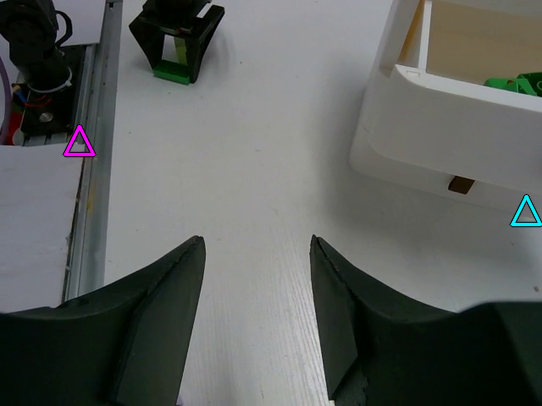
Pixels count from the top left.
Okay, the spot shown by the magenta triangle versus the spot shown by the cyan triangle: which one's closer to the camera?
spot shown by the cyan triangle
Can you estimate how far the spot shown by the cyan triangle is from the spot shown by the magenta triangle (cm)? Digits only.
61.0
